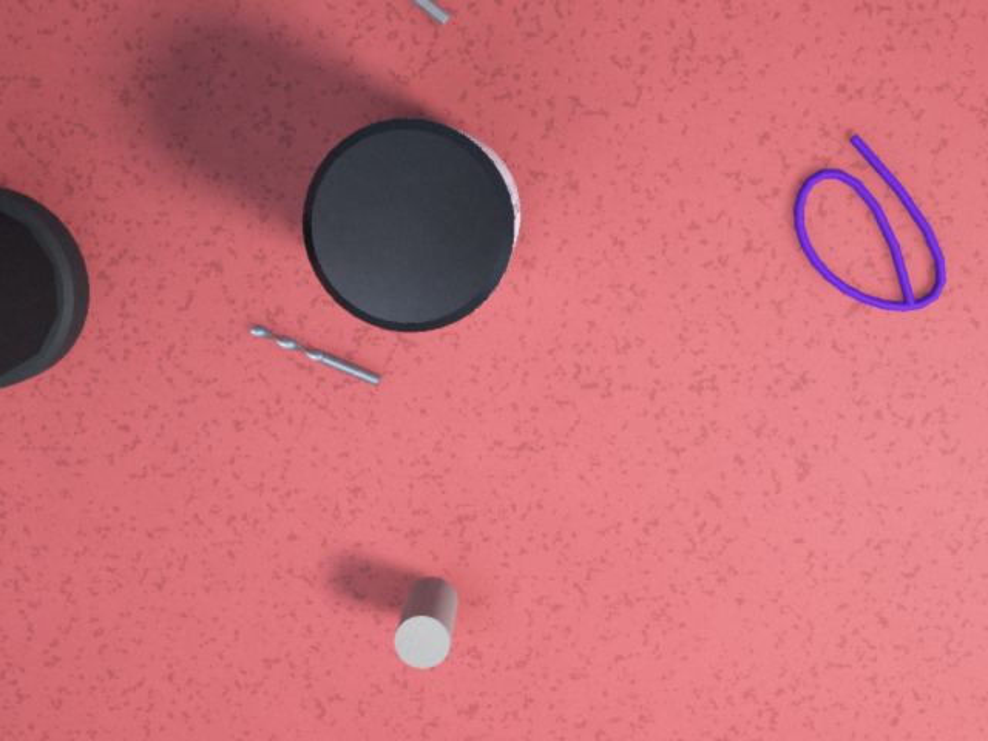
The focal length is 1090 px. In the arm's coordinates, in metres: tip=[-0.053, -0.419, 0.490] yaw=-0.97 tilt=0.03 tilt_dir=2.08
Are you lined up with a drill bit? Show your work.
Drill bit: at (320, 355)
Going straight down, the gripper lands at: (529, 281)
Gap right in the image: about -0.093 m
Gap up in the image: about -0.035 m
Image right, in the arm's axes = (cos(yaw), sin(yaw)) = (cos(-0.97), sin(-0.97)) = (0.565, -0.825)
Image up, in the arm's axes = (-sin(yaw), cos(yaw)) = (0.825, 0.565)
Move = gap right * image right + gap up * image up = -0.093 * (0.565, -0.825) + (-0.035) * (0.825, 0.565) = (-0.081, 0.057) m
Target = tip + move = (-0.053, -0.419) + (-0.081, 0.057) = (-0.134, -0.362) m
Length of the move = sqrt((-0.081)^2 + 0.057^2) = 0.099 m
Lined up (within 0.02 m)? 0.099 >= 0.02, so no
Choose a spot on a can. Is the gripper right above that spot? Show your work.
Can: at (411, 224)
Going straight down, the gripper lands at: (529, 281)
Gap right in the image: about -0.040 m
Gap up in the image: about 0.030 m
Image right, in the arm's axes = (cos(yaw), sin(yaw)) = (cos(-0.97), sin(-0.97)) = (0.565, -0.825)
Image up, in the arm's axes = (-sin(yaw), cos(yaw)) = (0.825, 0.565)
Move = gap right * image right + gap up * image up = -0.040 * (0.565, -0.825) + 0.030 * (0.825, 0.565) = (0.002, 0.050) m
Target = tip + move = (-0.053, -0.419) + (0.002, 0.050) = (-0.051, -0.369) m
Length of the move = sqrt(0.002^2 + 0.050^2) = 0.050 m
Lined up (within 0.02 m)? 0.050 >= 0.02, so no
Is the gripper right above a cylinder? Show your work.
Cylinder: at (426, 622)
Going straight down, the gripper lands at: (529, 281)
Gap right in the image: about -0.039 m
Gap up in the image: about -0.144 m
Image right, in the arm's axes = (cos(yaw), sin(yaw)) = (cos(-0.97), sin(-0.97)) = (0.565, -0.825)
Image up, in the arm's axes = (-sin(yaw), cos(yaw)) = (0.825, 0.565)
Move = gap right * image right + gap up * image up = -0.039 * (0.565, -0.825) + (-0.144) * (0.825, 0.565) = (-0.141, -0.049) m
Target = tip + move = (-0.053, -0.419) + (-0.141, -0.049) = (-0.194, -0.468) m
Length of the move = sqrt((-0.141)^2 + (-0.049)^2) = 0.149 m
Lined up (within 0.02 m)? 0.149 >= 0.02, so no
